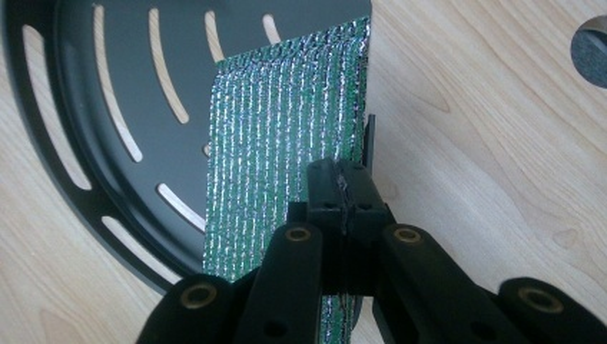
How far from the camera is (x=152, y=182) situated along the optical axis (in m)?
0.21

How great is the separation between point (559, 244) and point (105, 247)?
0.870ft

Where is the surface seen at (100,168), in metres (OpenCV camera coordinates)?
(-0.135, -0.002, 0.207)

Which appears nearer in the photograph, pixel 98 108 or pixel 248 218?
pixel 248 218

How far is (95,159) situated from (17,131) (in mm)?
63

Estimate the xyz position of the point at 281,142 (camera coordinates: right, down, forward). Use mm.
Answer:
(-10, -14, 148)

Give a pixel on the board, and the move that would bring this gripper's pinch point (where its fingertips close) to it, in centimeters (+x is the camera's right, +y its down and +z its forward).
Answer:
(285, 128), offset (-1.7, -2.7, 3.4)

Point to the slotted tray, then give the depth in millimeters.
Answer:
(108,101), 212 millimeters

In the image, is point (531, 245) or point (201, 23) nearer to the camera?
point (531, 245)

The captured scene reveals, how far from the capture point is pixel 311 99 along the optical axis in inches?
5.27

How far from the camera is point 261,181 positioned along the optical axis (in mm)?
159

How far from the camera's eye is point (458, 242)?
0.19m

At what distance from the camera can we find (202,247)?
20.0cm

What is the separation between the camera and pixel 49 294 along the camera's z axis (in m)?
0.20

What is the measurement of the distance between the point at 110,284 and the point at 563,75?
32.5 centimetres

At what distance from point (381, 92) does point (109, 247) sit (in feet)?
0.61

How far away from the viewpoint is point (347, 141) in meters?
0.12

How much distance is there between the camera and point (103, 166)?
20.7cm

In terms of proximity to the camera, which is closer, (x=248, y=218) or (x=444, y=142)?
(x=248, y=218)
